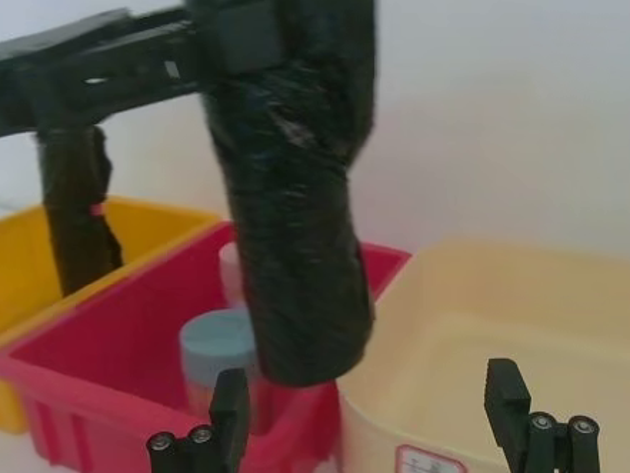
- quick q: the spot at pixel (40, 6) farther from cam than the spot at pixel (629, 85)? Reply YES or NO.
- YES
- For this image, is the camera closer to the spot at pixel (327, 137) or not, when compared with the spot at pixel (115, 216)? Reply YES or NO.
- YES
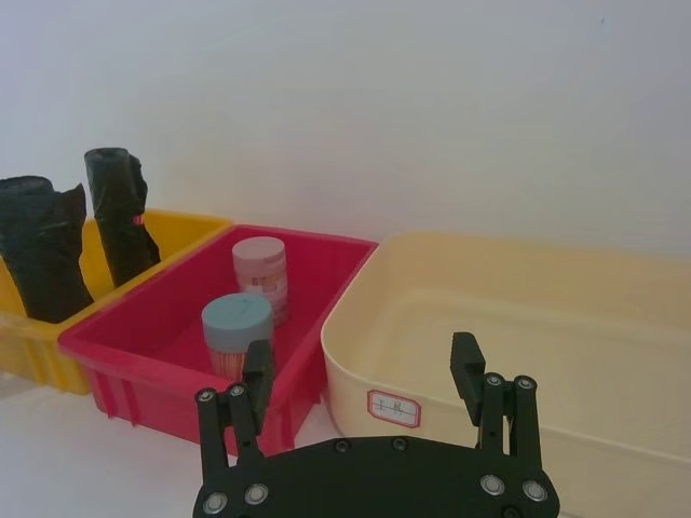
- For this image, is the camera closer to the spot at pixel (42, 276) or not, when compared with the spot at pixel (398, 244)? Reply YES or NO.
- YES
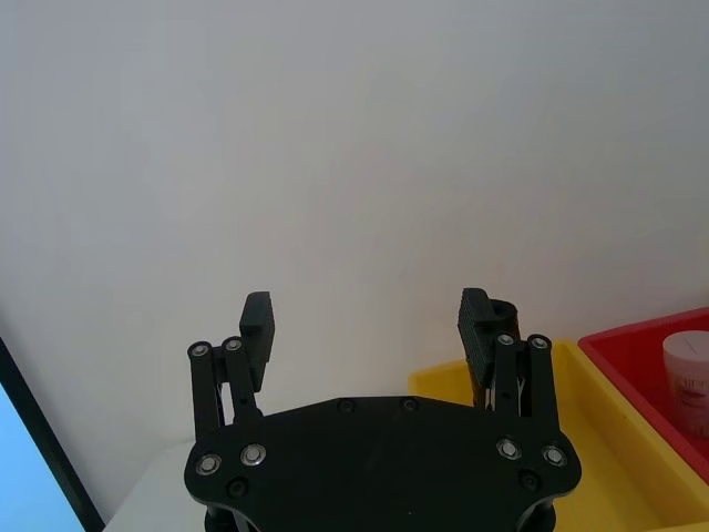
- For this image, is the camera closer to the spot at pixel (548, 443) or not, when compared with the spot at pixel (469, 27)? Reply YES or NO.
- YES
